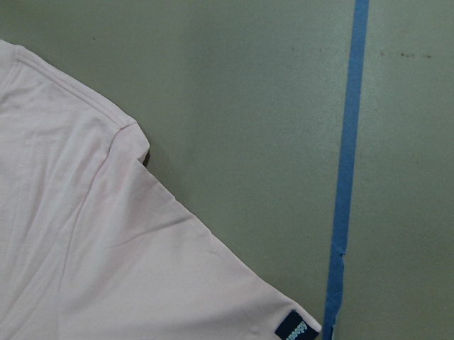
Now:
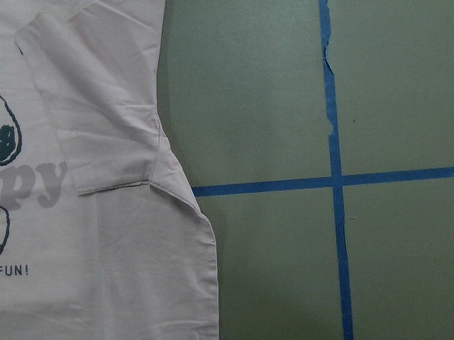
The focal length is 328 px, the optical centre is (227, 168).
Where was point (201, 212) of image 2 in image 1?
out of view
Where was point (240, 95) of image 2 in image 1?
out of view
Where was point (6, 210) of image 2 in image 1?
out of view
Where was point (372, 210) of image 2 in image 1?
out of view
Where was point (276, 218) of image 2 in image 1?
out of view
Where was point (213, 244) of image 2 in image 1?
out of view
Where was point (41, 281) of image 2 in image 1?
out of view
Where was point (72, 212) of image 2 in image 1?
out of view
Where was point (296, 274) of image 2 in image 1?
out of view
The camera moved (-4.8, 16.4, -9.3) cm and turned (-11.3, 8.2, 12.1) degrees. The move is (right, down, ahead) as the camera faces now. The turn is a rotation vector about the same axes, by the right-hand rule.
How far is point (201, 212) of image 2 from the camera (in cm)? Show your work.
In image 1: out of view, so can't triangulate
Depth ≈ 32.2 cm
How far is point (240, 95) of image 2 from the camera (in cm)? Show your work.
In image 1: out of view, so can't triangulate
Depth ≈ 32.3 cm
